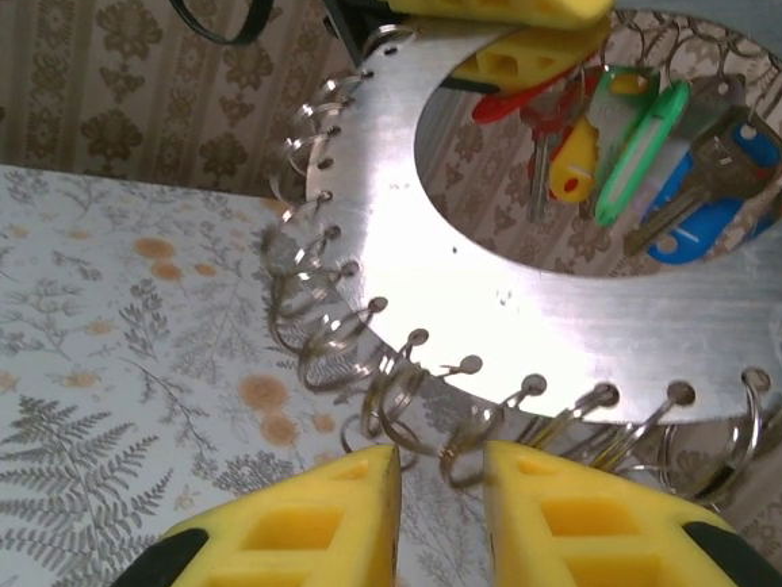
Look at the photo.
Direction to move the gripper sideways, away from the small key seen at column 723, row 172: left.
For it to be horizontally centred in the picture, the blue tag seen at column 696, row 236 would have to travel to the left.
